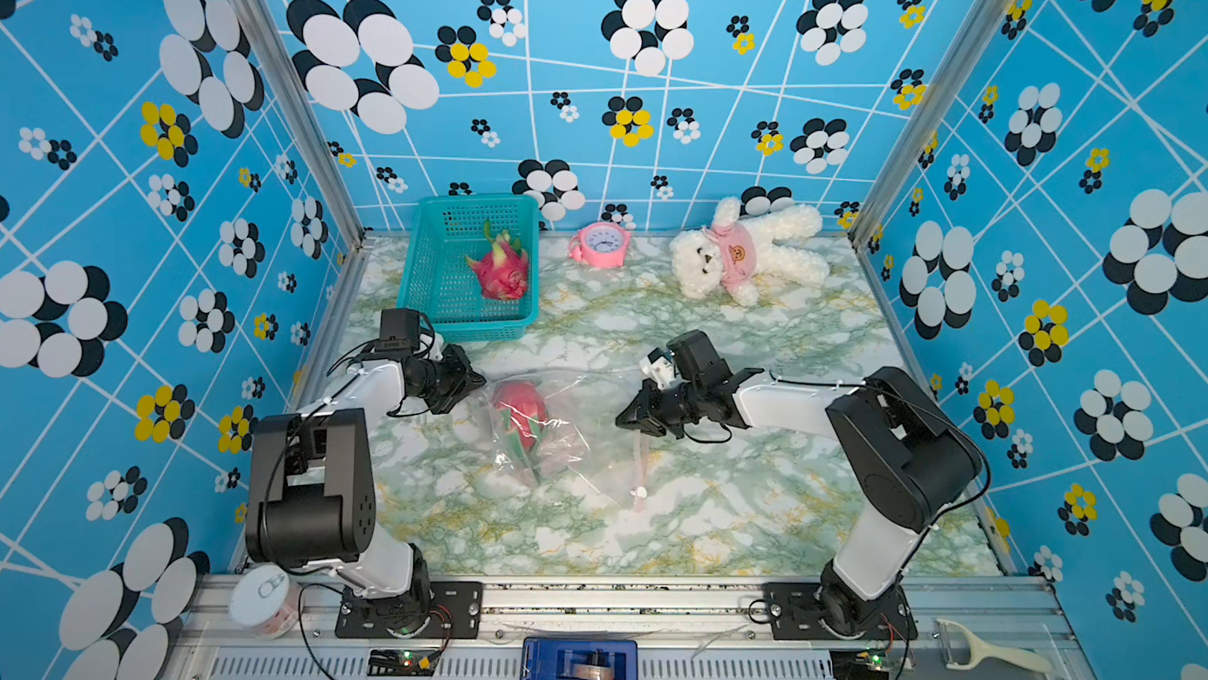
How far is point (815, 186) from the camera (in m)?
1.16
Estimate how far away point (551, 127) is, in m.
1.06
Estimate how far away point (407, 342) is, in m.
0.75
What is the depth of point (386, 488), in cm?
86.5
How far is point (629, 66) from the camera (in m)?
0.97
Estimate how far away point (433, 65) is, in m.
0.96
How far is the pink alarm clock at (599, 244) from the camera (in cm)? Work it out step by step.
Edge pixels: (568, 244), (630, 244)
True span ~ 13.8 cm
Span in the image = 630 - 568 = 62 px
Focal length ~ 530 px
Distance from the camera = focal length * true span / span in the image = 530 * 13.8 / 62 = 118.0 cm
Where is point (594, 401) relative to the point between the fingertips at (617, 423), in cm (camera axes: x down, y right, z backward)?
-2.3, -3.7, -5.9
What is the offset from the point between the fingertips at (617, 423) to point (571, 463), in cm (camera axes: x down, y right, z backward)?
5.1, -7.8, 5.4
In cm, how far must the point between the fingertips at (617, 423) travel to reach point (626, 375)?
11.0
